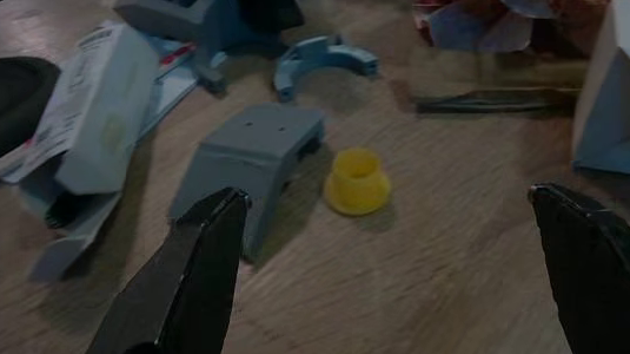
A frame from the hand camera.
Which way does the small yellow cap near 357,184 slide in the picture if it's pulled toward the grey block near 252,153, right or left?
(A) right (B) left
Answer:
(B)
From the camera's view, the space between the small yellow cap near 357,184 and the grey block near 252,153 lies on which side of the grey block near 252,153, right or left?
(A) right (B) left
Answer:
(A)
